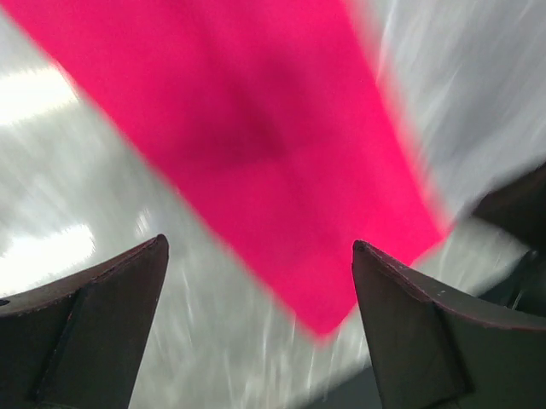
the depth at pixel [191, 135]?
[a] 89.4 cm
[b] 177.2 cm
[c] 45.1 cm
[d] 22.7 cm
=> [d] 22.7 cm
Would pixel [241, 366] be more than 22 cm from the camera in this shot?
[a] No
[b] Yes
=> [b] Yes
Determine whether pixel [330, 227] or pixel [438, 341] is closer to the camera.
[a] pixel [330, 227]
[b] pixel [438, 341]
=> [b] pixel [438, 341]
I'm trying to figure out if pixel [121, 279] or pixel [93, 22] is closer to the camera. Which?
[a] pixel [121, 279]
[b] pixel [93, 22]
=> [a] pixel [121, 279]
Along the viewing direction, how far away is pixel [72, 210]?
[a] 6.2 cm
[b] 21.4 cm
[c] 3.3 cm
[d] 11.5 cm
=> [b] 21.4 cm
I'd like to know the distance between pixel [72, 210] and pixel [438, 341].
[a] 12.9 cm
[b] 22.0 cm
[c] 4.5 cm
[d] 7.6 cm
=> [b] 22.0 cm
